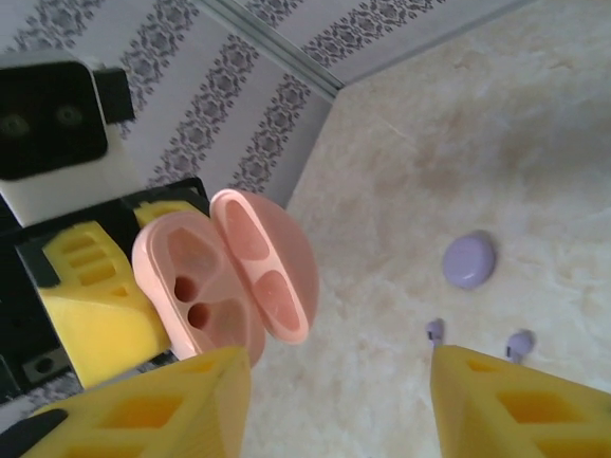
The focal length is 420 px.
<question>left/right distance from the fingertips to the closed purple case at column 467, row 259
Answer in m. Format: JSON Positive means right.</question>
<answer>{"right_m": 0.115}</answer>
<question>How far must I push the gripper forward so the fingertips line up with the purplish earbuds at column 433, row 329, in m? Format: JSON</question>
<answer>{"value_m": 0.222}</answer>
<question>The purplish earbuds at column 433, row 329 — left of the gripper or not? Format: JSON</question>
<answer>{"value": false}</answer>
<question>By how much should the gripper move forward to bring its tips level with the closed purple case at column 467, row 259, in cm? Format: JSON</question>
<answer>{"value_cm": 24.4}</answer>
